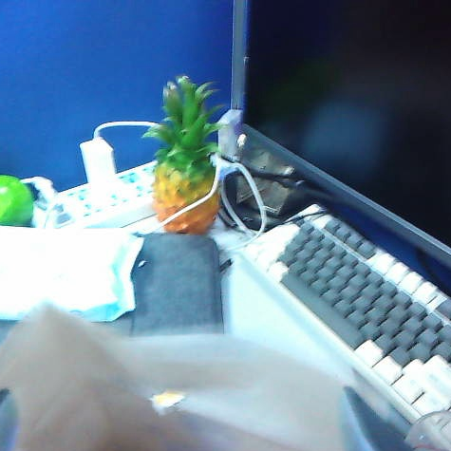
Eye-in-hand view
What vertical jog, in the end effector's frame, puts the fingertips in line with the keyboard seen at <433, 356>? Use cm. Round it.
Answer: down: 26cm
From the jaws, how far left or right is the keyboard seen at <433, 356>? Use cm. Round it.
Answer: right: 22cm
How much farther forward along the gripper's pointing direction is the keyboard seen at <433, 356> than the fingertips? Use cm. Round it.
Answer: around 25cm
